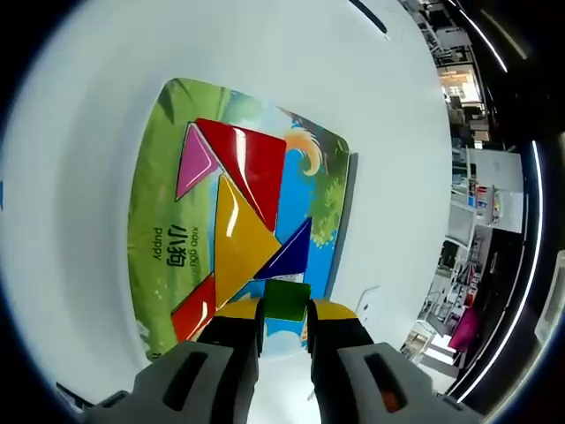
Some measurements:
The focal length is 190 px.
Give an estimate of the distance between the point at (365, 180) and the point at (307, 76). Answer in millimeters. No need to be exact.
133
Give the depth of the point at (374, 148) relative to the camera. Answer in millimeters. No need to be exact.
207
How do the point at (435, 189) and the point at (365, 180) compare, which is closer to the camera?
point at (365, 180)
